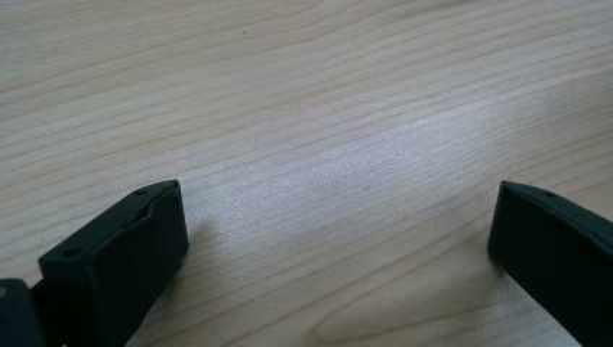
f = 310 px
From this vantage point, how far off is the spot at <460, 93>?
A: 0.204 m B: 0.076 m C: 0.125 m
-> C: 0.125 m
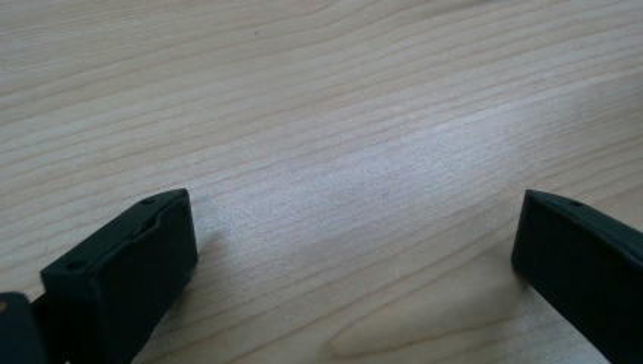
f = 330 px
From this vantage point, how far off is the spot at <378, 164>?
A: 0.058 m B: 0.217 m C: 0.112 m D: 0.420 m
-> C: 0.112 m
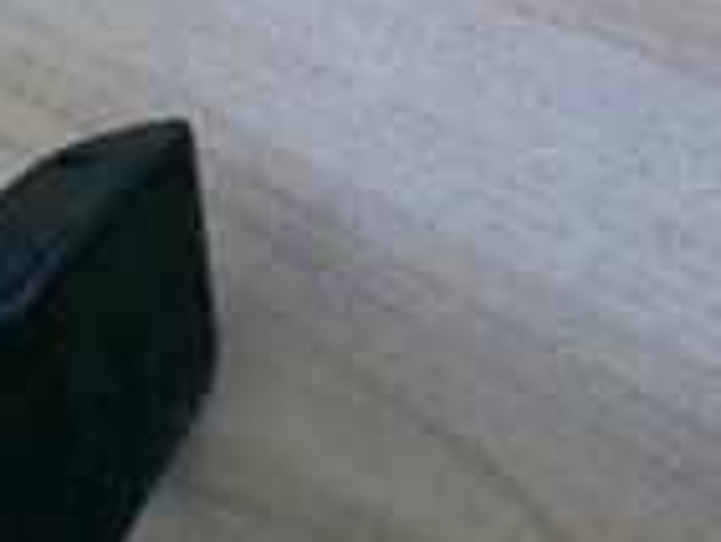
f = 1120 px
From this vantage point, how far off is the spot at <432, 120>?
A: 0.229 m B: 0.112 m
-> B: 0.112 m
